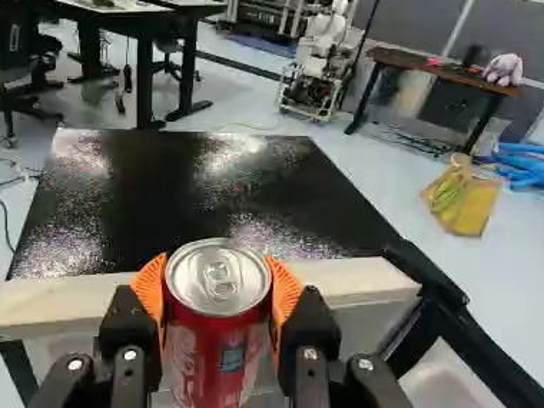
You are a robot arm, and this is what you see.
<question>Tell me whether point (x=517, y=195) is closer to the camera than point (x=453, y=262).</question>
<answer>no</answer>
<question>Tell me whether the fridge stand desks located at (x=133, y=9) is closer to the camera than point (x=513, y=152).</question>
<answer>yes</answer>
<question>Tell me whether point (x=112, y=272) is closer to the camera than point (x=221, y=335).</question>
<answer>no</answer>
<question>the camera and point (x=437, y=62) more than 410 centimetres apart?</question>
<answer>no</answer>
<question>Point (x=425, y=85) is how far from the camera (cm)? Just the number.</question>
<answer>322</answer>
